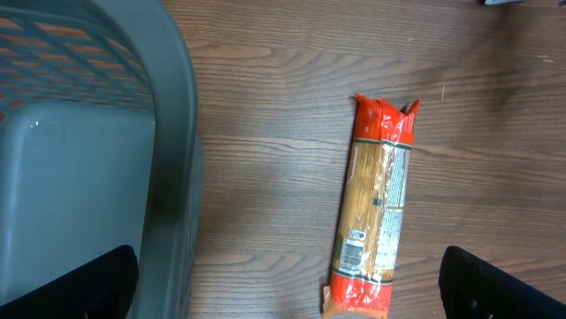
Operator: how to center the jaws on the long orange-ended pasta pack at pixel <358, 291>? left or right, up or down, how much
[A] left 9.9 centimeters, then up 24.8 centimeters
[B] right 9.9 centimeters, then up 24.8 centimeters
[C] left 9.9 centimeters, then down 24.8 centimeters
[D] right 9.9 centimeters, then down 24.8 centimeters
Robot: D
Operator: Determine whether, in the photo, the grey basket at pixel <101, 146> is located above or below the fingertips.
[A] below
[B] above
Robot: B
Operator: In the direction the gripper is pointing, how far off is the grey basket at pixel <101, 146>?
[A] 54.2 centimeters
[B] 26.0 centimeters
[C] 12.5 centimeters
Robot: B
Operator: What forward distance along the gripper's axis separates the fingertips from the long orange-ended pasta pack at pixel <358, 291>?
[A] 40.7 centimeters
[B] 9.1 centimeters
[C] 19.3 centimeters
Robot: C
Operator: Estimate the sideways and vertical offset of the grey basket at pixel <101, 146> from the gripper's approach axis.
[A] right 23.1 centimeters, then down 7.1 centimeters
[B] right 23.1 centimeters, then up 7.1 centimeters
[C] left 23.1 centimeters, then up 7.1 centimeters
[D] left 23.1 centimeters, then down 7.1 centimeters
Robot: D
